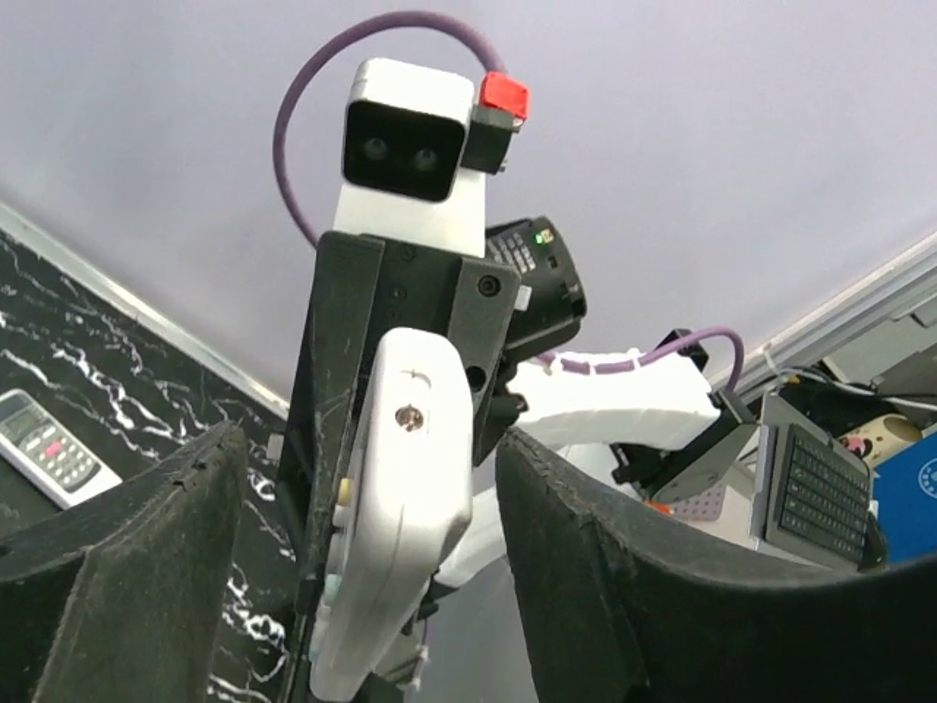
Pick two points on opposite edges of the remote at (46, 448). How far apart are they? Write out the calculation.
Real span ≈ 5.3 cm
Edges: (24, 473), (65, 428)
Apparent span = √((65 − 24)² + (473 − 428)²) = 61 px
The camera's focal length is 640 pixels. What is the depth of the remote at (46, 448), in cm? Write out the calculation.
Distance = focal length × real span / apparent span = 640 × 5.3 / 61 = 55.6 cm
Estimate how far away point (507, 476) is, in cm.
13.4
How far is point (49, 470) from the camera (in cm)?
53.9
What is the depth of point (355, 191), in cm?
23.4
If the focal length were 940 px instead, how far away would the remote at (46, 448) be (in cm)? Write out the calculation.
Distance = focal length × real span / apparent span = 940 × 5.3 / 61 = 81.7 cm
